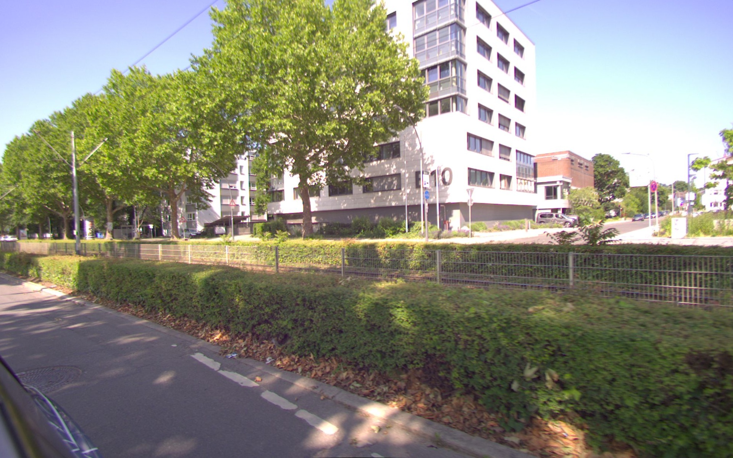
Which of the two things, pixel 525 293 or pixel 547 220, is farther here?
pixel 547 220

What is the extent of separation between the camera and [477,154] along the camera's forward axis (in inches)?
1491

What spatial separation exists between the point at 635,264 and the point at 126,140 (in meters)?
45.3

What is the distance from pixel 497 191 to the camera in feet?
136

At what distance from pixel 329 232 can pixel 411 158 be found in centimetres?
1107

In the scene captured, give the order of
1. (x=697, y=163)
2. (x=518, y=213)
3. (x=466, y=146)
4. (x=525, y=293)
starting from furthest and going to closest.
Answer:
(x=518, y=213), (x=466, y=146), (x=697, y=163), (x=525, y=293)

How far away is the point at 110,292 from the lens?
25.4ft

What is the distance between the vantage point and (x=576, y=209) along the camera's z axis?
57.0m

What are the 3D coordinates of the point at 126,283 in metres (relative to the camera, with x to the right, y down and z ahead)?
(-4.30, 0.99, 6.99)

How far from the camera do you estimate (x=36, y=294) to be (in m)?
9.66

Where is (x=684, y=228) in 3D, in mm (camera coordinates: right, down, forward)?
(16271, 25, 19151)

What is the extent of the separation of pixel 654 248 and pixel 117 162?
5047 cm

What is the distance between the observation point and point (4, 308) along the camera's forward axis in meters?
7.79

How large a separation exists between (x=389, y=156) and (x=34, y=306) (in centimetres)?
3702

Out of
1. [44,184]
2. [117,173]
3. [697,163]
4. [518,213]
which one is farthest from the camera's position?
[44,184]

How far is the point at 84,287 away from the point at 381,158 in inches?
1365

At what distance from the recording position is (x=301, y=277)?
11.2 meters

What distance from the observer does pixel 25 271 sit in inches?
517

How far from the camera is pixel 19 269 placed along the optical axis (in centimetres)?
1343

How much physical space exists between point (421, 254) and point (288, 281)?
395 cm

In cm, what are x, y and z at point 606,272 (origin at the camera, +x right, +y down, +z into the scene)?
(532, 94, 823)

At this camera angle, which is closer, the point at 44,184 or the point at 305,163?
the point at 305,163

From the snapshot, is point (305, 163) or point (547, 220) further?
point (547, 220)
